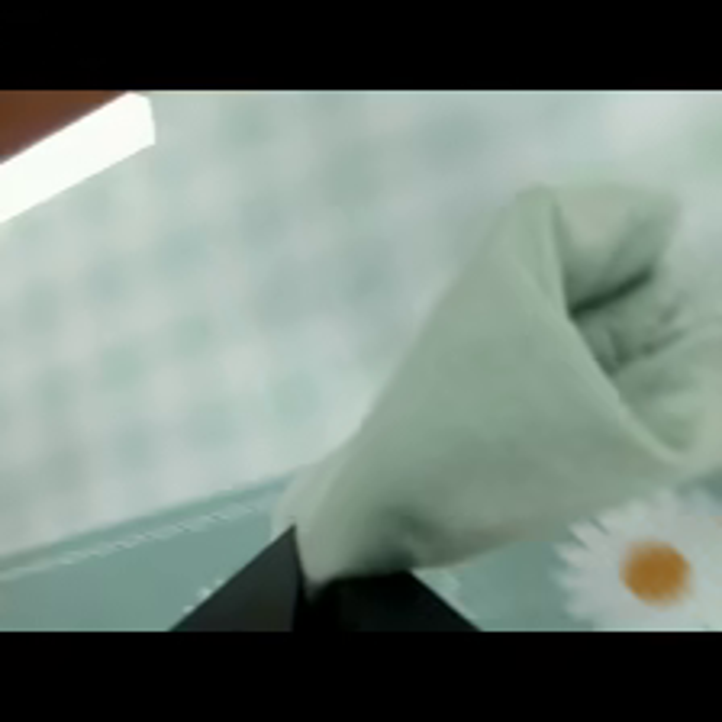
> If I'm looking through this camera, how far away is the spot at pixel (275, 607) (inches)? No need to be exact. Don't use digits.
six inches
